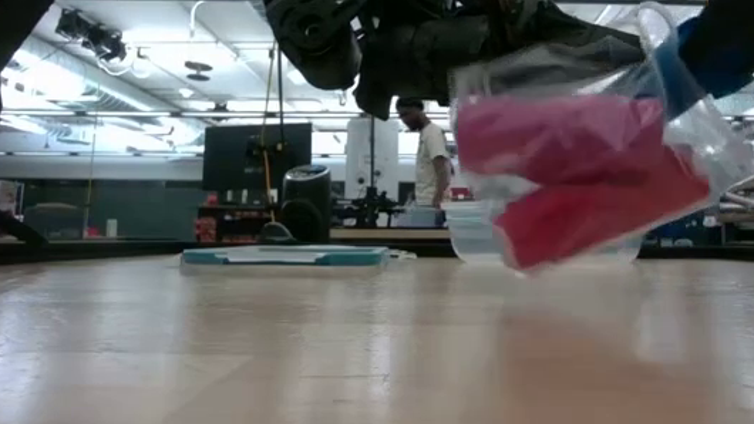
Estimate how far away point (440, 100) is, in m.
0.351
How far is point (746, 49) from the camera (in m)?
0.274
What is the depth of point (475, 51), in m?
0.299
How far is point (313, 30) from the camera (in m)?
0.342
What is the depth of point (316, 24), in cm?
34.2
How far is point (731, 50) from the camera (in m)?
0.279
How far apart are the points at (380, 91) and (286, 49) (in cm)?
7.8
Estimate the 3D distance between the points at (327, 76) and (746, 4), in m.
0.280
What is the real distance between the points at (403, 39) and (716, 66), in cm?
20.7
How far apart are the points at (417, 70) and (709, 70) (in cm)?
19.0
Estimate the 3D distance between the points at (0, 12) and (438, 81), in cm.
36.2
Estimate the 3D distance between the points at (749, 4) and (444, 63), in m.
0.176
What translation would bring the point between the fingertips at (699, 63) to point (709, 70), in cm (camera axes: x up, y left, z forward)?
-0.1, -1.4, 1.4
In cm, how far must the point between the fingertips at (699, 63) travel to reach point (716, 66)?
2.1
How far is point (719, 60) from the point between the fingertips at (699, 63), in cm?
2.2
